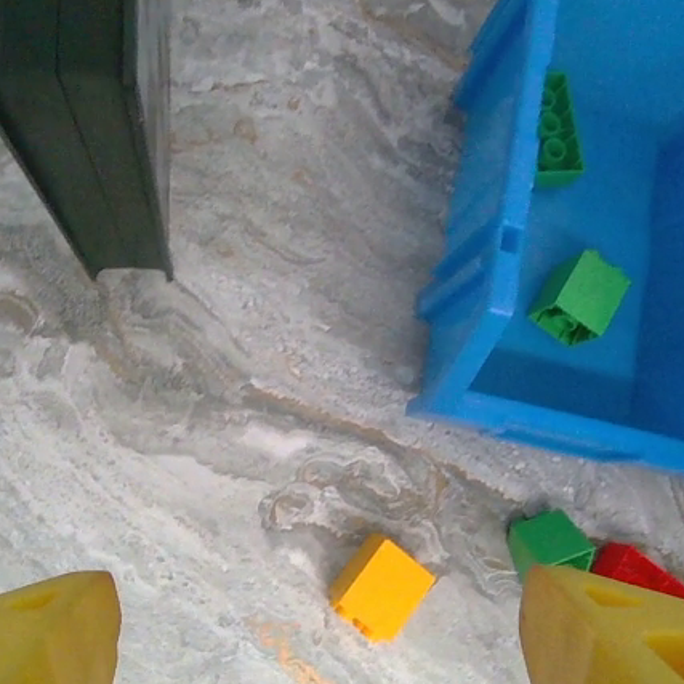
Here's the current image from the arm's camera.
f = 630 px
width of the orange brick at x=382, y=587:
4.1 cm.
front-most of the green brick at x=550, y=539, the black panel at x=76, y=111:
The black panel.
Distance (the black panel at x=76, y=111, the green brick at x=550, y=539):
29.2 cm.
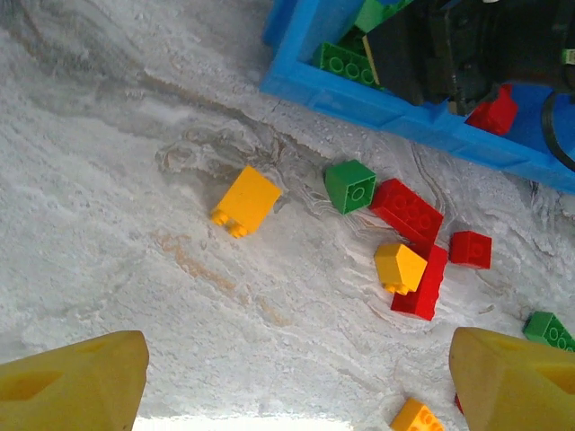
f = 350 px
width of the yellow brick at x=246, y=199:
3.2 cm.
